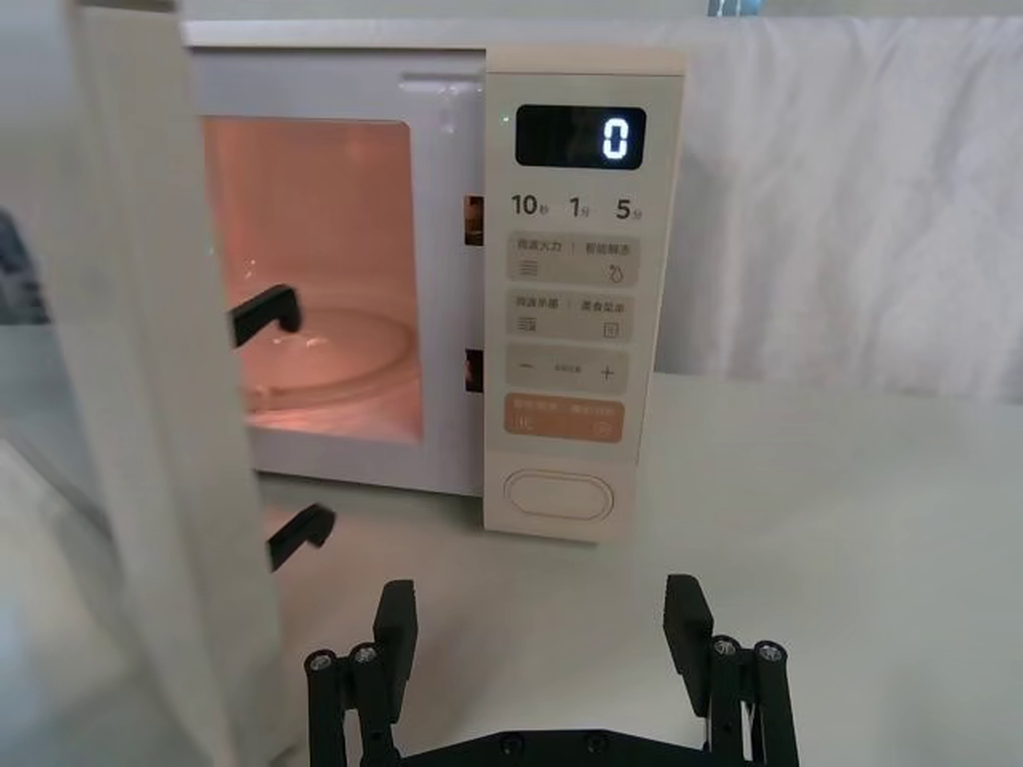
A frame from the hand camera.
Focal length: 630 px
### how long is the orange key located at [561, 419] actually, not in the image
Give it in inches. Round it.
2 in

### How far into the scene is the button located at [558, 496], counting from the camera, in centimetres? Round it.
33 cm

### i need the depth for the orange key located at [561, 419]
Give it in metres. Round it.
0.31 m

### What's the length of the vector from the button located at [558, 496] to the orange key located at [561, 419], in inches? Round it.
2 in

